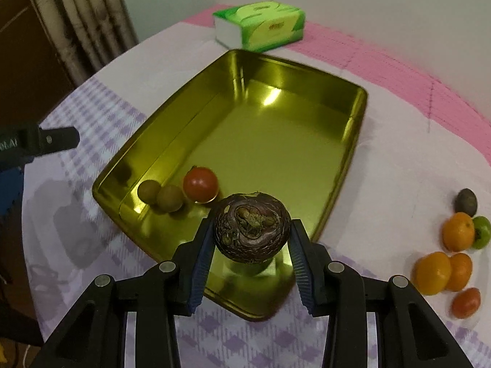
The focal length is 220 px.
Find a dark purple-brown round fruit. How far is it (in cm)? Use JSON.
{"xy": [251, 229], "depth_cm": 10.6}
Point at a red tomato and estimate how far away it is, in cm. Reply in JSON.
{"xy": [200, 184], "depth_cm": 18.0}
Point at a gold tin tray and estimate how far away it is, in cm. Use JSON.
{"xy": [268, 139], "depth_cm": 23.2}
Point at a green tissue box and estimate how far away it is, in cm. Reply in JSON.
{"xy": [260, 25], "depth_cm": 29.1}
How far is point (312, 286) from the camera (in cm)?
7.0
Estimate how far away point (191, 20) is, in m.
0.45
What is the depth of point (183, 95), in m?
0.22
